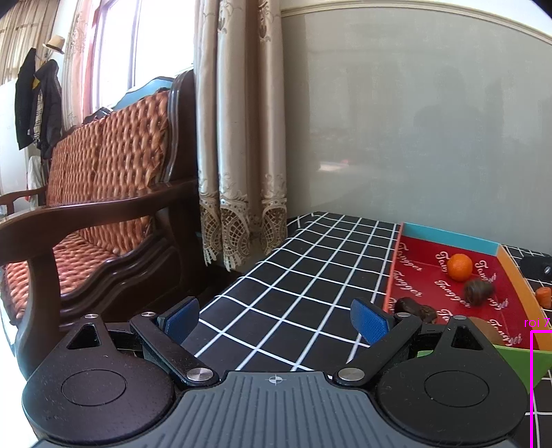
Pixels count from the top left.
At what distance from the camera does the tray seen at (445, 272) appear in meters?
0.302 m
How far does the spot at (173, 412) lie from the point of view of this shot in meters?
0.044 m
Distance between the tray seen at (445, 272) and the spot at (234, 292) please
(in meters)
0.284 m
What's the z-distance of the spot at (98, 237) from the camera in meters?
0.788 m
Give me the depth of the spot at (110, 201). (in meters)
0.407 m
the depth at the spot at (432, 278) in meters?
0.290 m
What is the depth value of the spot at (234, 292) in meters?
0.276 m
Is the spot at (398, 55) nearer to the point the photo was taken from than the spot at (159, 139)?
Yep
